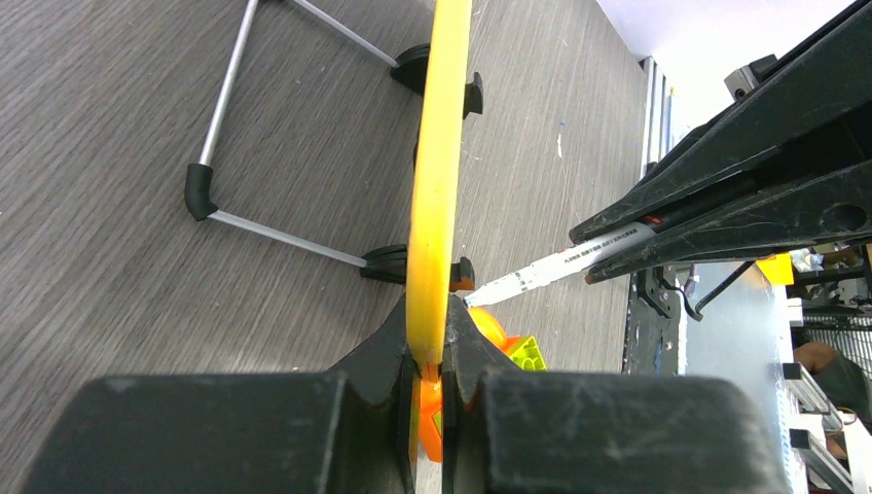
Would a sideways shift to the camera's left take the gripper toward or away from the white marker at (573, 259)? away from
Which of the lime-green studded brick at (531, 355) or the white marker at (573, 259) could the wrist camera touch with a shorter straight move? the white marker
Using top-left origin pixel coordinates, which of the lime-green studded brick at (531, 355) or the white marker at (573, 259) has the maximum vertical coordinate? the lime-green studded brick
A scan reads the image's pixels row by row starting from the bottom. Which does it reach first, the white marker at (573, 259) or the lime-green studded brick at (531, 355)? the lime-green studded brick
